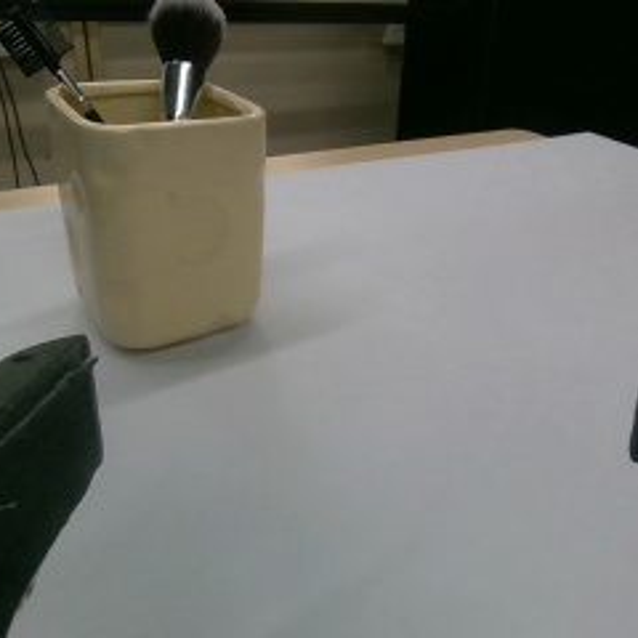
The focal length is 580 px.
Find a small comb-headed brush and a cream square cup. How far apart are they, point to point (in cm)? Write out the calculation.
Small comb-headed brush: pixel (38, 41), depth ≈ 25.0 cm
Cream square cup: pixel (160, 216), depth ≈ 24.0 cm
Offset in the image plane ≈ 9.7 cm
Depth offset = 25.0 − 24.0 = 1.0 cm
Distance = √(offset in the image plane² + depth offset²) = √(9.7² + 1.0²) = 9.8 cm
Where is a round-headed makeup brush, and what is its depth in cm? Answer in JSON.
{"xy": [184, 41], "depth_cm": 27.5}
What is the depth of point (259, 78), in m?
1.625
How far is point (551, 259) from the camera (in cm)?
40.0
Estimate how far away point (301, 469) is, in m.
0.225
